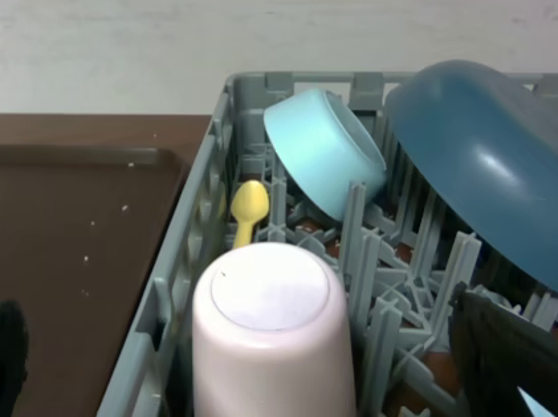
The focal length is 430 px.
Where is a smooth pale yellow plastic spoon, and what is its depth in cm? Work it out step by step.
Location: (249, 207)
Edge pixels: (232, 214), (267, 214)
Size in pixels = 267 - 232 = 35 px
Actual size ≈ 2.9 cm
Distance from the camera = focal length × actual size / size in pixels = 430 × 2.9 / 35 = 35.6 cm
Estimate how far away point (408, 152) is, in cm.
26.0
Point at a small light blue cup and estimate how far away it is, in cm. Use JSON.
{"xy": [320, 138], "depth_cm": 31.6}
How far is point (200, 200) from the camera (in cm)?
28.0
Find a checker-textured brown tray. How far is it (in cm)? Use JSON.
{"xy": [25, 224], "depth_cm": 40.9}
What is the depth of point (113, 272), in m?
0.34
